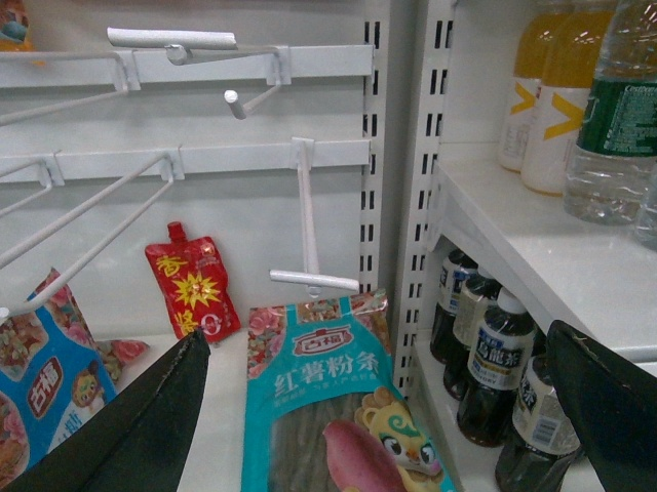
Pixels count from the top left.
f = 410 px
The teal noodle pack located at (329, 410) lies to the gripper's left.
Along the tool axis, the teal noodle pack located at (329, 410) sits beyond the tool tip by 21 centimetres.
